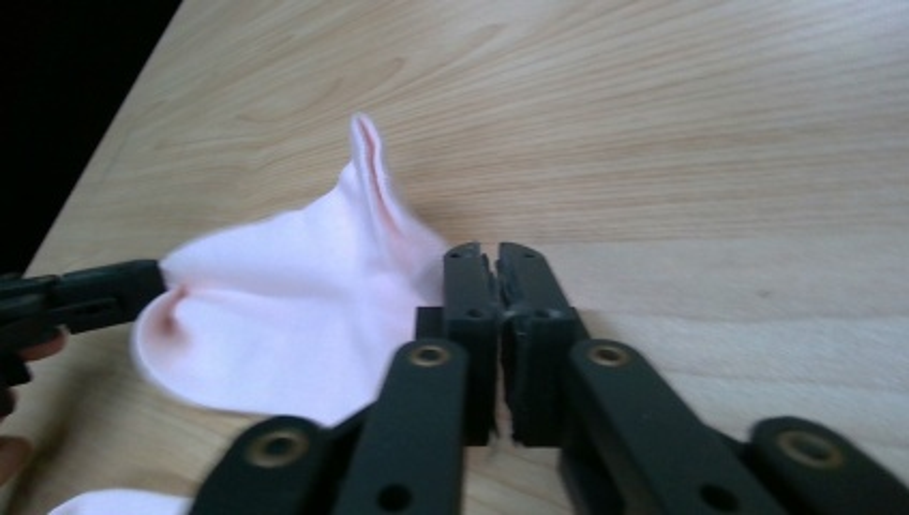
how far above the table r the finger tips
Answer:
Roughly 1.6 cm
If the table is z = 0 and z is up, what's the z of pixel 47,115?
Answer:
Roughly 3.7 cm
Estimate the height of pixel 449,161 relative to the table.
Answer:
Roughly 0.0 cm
